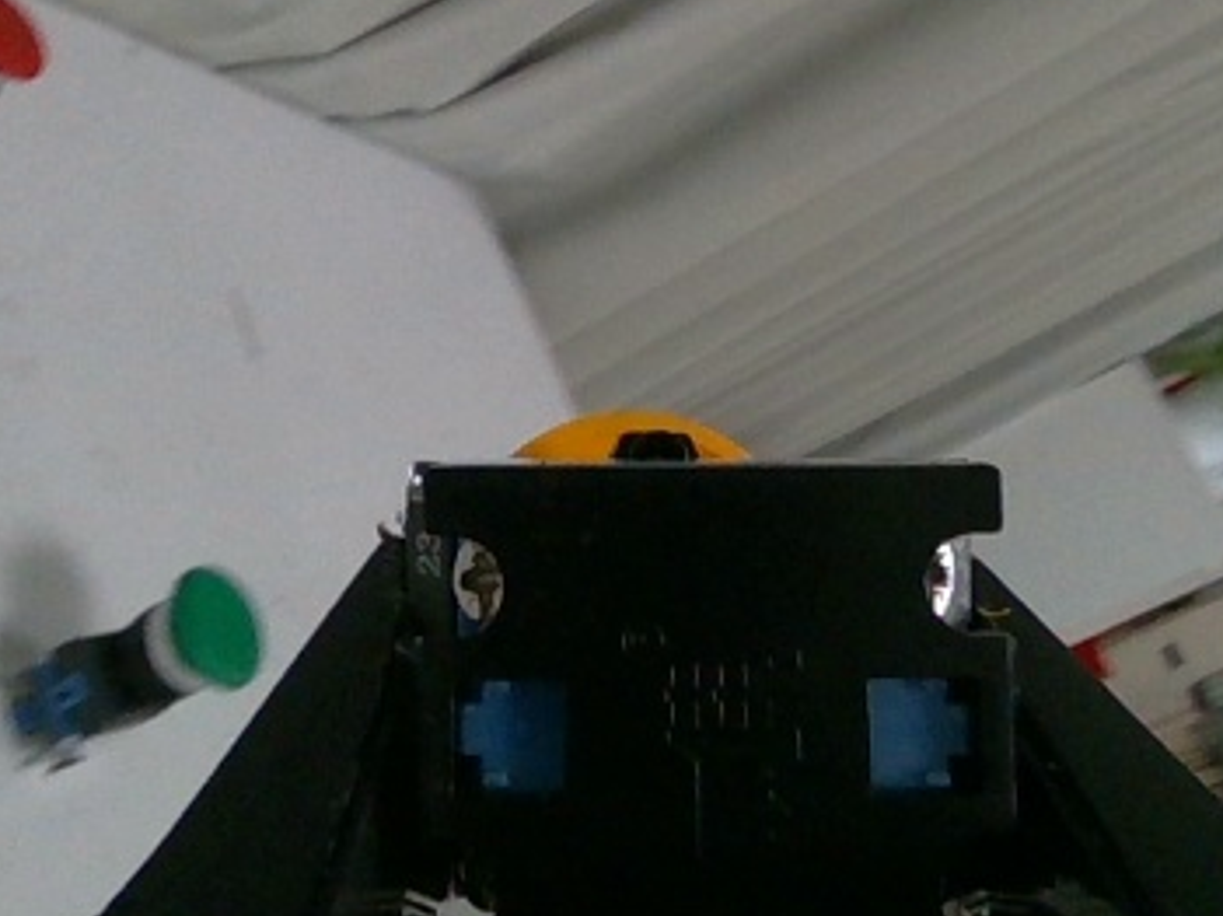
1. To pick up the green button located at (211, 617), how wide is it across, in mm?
27 mm, roughly.
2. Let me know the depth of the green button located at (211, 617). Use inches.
It's about 16.1 in away.
